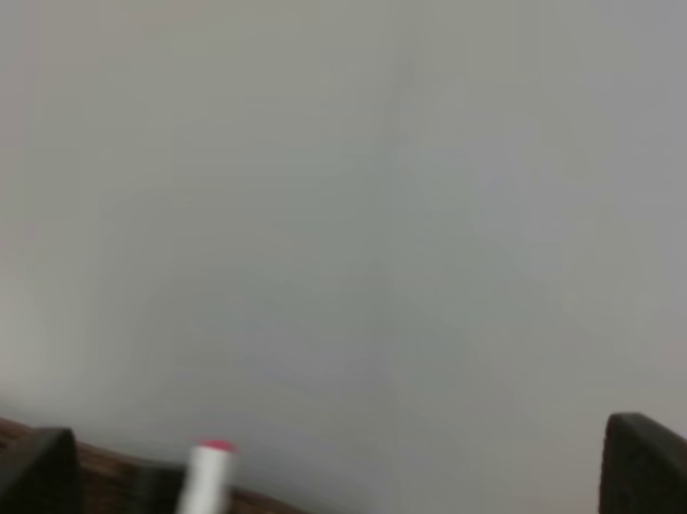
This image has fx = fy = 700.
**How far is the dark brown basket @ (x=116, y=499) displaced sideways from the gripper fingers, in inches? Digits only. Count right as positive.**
-4.6

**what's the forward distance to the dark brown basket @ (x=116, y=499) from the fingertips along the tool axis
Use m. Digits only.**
0.234

